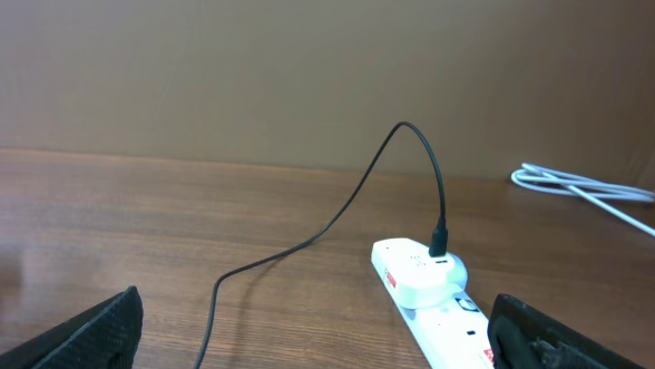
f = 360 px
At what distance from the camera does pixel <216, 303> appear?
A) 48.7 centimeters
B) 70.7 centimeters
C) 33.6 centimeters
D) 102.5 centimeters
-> C) 33.6 centimeters
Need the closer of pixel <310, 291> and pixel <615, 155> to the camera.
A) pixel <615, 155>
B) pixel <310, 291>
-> B) pixel <310, 291>
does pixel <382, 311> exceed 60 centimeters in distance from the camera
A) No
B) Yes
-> A) No
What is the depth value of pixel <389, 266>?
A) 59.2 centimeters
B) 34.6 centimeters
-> B) 34.6 centimeters
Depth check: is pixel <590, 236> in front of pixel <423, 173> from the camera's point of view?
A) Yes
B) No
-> A) Yes
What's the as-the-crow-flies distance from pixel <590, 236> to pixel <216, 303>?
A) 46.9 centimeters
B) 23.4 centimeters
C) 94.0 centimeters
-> A) 46.9 centimeters
